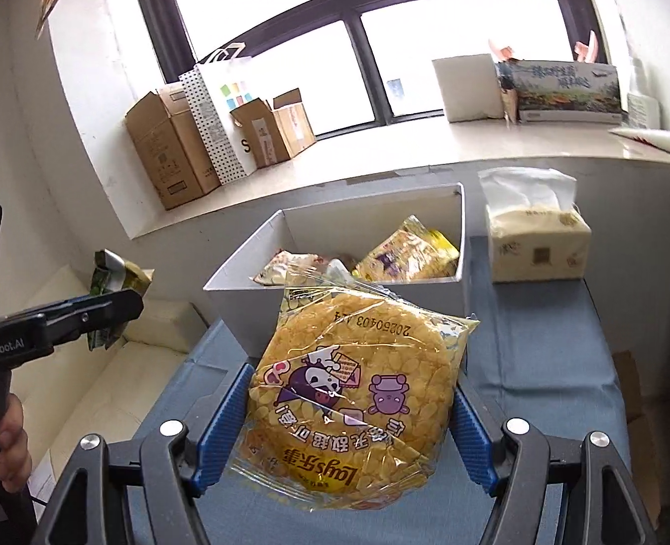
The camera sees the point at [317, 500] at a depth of 3.2 in.
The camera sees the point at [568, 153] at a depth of 13.5 in.
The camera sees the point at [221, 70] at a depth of 30.1 in.
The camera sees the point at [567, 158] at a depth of 13.3 in.
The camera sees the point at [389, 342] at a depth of 4.0 in.
